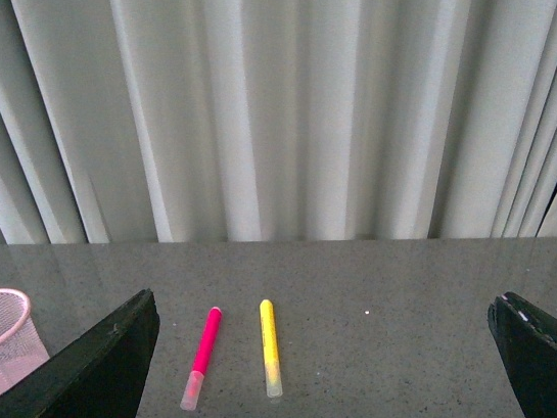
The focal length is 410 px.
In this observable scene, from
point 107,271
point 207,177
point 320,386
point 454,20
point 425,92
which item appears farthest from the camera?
point 207,177

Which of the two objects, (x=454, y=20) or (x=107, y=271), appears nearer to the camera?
(x=454, y=20)

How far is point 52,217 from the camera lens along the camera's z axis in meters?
0.648

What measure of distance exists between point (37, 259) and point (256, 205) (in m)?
0.357

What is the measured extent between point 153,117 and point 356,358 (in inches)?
15.99

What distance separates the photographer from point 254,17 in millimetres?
512

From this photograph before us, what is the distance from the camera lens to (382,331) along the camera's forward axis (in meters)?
0.483

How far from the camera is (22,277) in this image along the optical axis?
60.3cm

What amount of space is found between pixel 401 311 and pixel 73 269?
1.577 feet

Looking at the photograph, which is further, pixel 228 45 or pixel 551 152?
pixel 551 152

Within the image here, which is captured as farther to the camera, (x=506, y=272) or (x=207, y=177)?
(x=207, y=177)

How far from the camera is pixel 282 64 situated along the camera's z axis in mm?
580

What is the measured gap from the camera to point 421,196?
0.629 metres

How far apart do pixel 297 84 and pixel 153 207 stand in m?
0.292

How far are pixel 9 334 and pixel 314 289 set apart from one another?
1.145 feet

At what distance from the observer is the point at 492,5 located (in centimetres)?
51.2

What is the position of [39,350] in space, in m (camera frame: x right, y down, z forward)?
(-0.244, 0.144, 0.414)

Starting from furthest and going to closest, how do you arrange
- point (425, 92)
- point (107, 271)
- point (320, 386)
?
1. point (107, 271)
2. point (425, 92)
3. point (320, 386)

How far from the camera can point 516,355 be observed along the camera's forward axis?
8.8 cm

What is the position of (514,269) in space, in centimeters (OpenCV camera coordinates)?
(34.6, 8.9, 58.7)

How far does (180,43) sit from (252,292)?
357 millimetres

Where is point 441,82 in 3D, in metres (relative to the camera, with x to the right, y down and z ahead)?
(0.213, -0.166, 0.529)

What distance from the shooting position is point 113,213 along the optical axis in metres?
0.675
